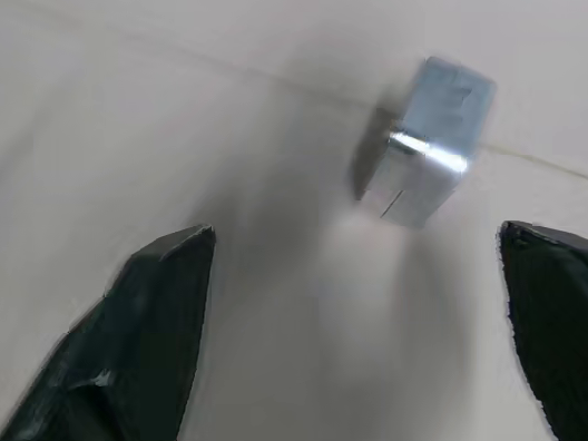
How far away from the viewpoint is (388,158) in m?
0.12

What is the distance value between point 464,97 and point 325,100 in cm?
6.2

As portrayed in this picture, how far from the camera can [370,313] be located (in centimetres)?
12.6

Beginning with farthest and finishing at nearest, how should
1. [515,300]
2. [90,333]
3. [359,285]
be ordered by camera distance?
1. [359,285]
2. [515,300]
3. [90,333]

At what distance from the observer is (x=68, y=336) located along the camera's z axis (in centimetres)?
6.5

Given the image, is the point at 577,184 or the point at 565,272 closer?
the point at 565,272

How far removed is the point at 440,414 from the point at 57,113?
5.97 inches

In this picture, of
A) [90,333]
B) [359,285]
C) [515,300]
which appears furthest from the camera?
[359,285]

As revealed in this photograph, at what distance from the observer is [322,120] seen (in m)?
0.17

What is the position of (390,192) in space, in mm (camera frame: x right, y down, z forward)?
(29, -9, 132)

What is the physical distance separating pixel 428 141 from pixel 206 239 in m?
0.06

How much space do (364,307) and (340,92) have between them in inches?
3.48

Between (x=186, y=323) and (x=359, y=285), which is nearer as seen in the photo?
(x=186, y=323)

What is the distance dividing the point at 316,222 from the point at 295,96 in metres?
0.06

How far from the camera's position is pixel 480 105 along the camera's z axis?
0.12m

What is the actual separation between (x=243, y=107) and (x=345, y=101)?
0.131 ft

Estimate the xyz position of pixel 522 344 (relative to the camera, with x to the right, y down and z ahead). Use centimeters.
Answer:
(4.4, 2.4, 8.3)

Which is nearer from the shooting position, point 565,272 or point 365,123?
point 565,272

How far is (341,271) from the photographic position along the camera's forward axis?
0.13 metres

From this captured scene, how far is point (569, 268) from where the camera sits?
69 millimetres

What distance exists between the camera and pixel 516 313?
0.09m

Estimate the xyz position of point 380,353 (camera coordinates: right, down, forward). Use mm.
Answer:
(23, 36, 119)

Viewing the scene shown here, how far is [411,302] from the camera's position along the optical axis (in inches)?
5.07
